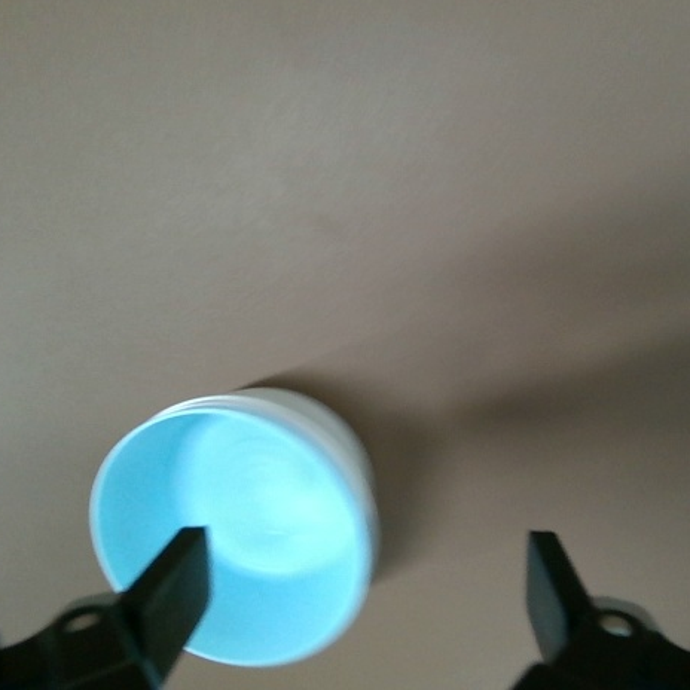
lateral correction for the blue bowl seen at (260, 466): left
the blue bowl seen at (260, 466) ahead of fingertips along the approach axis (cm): 11.8
